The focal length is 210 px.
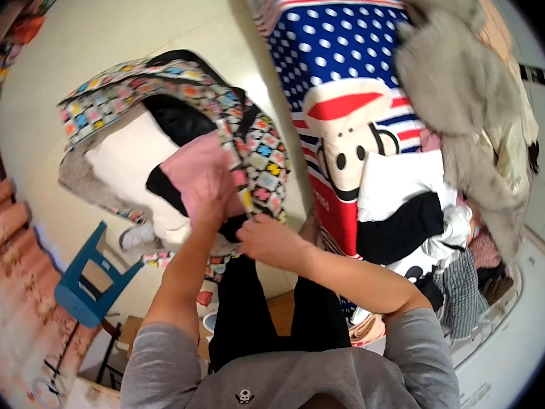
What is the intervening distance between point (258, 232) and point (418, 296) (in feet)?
0.93

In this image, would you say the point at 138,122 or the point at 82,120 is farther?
the point at 138,122

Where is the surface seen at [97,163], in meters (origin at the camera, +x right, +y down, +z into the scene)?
(-0.534, -0.127, 0.467)

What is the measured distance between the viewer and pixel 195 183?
511 millimetres

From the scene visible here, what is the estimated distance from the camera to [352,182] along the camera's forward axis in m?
0.48

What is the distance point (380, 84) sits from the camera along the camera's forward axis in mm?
395

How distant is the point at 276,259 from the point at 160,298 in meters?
0.19

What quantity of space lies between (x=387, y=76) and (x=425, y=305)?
1.613 feet

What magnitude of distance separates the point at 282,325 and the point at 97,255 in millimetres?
1009

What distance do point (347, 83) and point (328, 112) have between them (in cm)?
8.7

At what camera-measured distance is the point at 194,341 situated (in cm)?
22.0

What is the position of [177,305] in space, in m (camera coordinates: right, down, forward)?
(-0.131, 0.143, 0.247)

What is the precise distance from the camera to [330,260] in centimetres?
30.5

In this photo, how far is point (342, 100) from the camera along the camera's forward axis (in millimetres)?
400

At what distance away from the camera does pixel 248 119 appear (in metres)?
0.51

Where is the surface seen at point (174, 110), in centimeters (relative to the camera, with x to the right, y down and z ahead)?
(-27.2, -26.8, 50.4)

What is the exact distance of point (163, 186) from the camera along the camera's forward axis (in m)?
0.50

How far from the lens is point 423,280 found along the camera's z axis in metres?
0.59

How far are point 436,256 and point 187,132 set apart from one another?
0.85 m
